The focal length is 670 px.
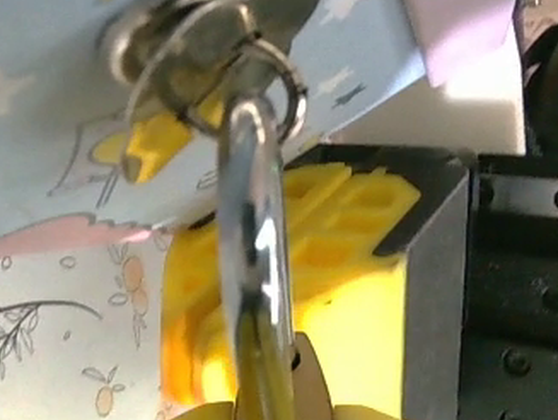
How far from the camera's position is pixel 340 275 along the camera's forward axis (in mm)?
113

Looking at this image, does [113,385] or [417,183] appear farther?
[113,385]

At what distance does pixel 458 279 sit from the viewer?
0.148m

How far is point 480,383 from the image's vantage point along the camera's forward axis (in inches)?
6.37

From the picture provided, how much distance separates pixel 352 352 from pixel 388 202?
1.50 inches

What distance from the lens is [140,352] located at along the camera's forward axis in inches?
8.43

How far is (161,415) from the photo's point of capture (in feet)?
0.730

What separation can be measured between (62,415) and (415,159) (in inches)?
4.34

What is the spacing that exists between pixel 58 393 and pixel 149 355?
5.0 centimetres

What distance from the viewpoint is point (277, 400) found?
0.066 meters

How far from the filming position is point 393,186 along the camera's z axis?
0.144 m

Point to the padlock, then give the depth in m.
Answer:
(251, 272), 0.060 m

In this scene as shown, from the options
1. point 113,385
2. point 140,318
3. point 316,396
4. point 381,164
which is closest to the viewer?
point 316,396

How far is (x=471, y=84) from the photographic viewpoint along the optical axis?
6.61 inches

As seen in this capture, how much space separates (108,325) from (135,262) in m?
0.027

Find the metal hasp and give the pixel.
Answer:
[178, 46]

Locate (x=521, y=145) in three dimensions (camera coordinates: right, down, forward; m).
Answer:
(0.065, -0.017, 0.176)

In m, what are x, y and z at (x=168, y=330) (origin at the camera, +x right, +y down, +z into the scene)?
(-0.019, 0.020, 0.113)

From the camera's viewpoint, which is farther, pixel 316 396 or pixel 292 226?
pixel 292 226
